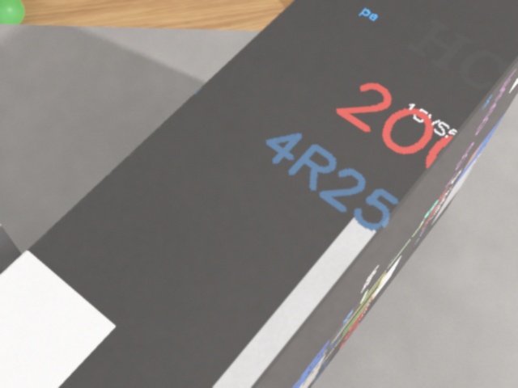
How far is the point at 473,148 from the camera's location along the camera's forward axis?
0.25m

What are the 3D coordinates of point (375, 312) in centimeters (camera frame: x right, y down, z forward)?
(5.6, 5.6, 32.3)

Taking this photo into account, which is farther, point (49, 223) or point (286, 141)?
point (49, 223)

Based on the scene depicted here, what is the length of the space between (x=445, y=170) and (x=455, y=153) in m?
0.01

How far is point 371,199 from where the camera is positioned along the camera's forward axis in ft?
0.54

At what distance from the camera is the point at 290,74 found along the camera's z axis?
180mm

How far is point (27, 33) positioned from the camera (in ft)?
1.30

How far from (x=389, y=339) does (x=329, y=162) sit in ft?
0.57

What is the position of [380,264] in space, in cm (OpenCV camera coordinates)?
(3.8, 2.2, 21.4)

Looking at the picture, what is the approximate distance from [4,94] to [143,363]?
27.6 cm

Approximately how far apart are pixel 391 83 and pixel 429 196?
1.94 inches

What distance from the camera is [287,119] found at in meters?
0.17

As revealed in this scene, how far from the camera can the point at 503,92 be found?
20.9 centimetres

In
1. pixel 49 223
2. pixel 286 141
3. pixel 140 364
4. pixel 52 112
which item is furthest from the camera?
pixel 52 112

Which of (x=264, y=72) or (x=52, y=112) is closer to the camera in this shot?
(x=264, y=72)

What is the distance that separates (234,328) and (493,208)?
0.790 ft

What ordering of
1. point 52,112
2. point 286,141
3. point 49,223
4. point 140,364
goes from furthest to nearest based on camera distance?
point 52,112, point 49,223, point 286,141, point 140,364

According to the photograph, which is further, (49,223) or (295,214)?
(49,223)

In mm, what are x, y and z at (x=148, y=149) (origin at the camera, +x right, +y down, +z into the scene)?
(-27, -11, 168)

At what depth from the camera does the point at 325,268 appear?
0.507 feet

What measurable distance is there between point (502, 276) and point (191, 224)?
0.734ft

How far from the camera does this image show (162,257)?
0.15 m

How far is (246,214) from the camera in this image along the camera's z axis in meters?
0.16
